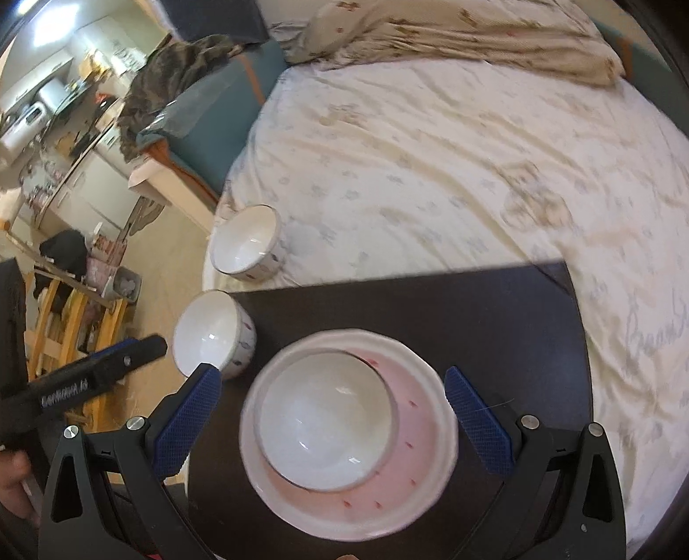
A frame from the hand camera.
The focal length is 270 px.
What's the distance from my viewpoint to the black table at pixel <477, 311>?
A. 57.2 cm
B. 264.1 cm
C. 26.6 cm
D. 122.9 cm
C. 26.6 cm

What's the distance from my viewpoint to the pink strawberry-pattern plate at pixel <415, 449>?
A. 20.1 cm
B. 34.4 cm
A. 20.1 cm

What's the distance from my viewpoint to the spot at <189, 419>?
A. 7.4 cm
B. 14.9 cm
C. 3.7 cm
A. 7.4 cm

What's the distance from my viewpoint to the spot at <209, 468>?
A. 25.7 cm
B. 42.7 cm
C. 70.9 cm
A. 25.7 cm

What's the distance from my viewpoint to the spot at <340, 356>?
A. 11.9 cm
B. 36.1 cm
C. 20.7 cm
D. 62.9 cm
C. 20.7 cm

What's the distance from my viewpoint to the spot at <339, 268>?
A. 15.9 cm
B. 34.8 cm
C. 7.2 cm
B. 34.8 cm

